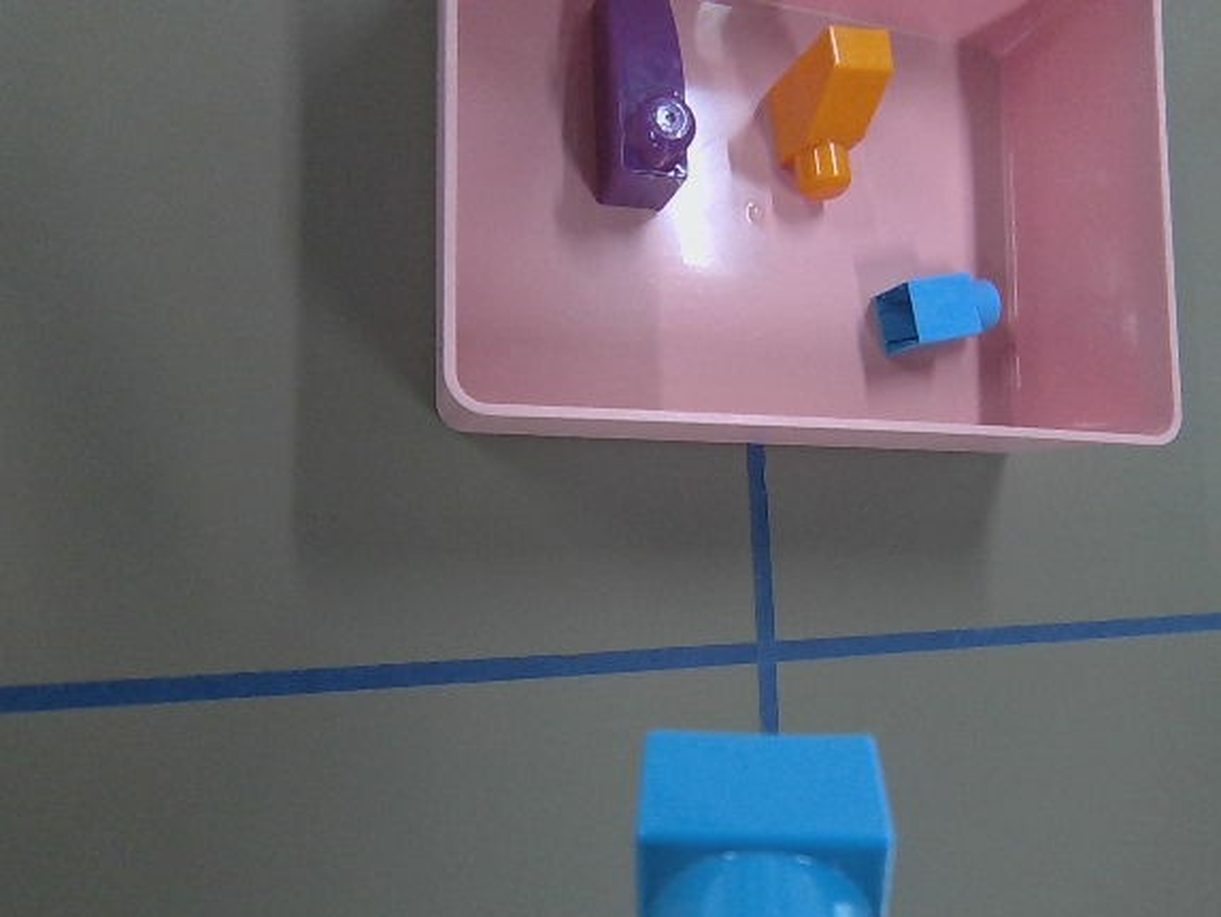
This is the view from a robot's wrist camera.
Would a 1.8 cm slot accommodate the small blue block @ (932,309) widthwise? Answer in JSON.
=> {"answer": false}
